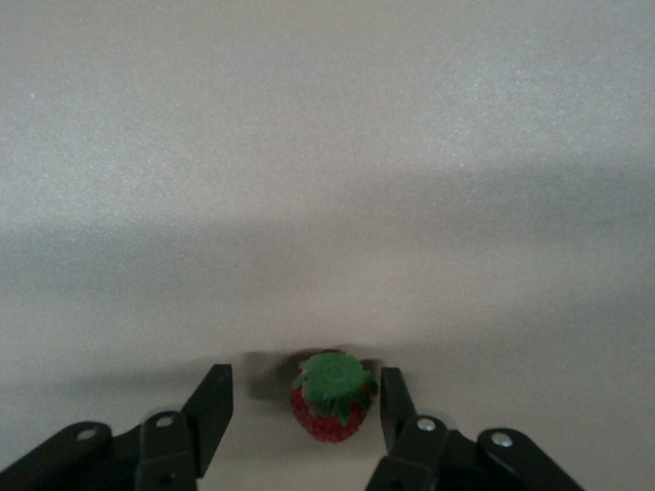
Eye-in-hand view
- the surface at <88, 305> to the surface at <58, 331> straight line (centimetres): 1.8
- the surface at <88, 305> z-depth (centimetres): 16.0
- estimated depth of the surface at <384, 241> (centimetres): 15.3
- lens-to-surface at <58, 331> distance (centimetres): 16.2
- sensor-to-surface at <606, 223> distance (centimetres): 15.0
